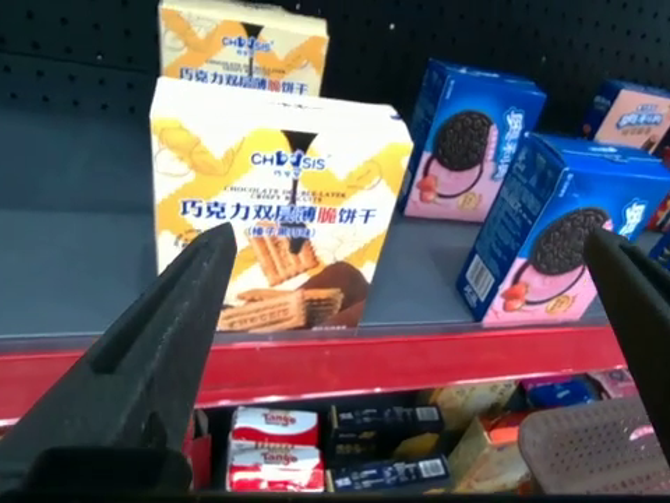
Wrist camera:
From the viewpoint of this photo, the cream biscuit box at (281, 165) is 21.2 centimetres away.
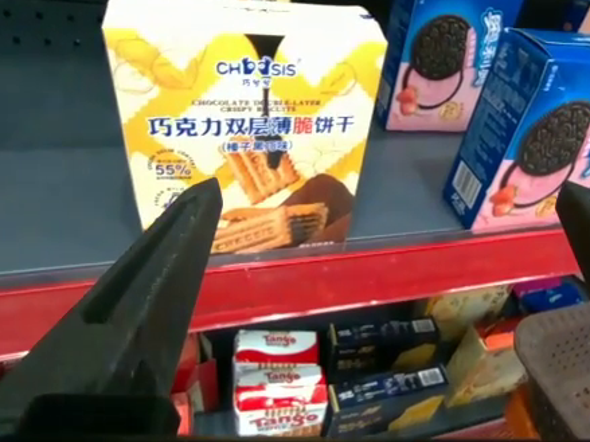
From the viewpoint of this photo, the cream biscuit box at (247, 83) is 19.6 centimetres away.
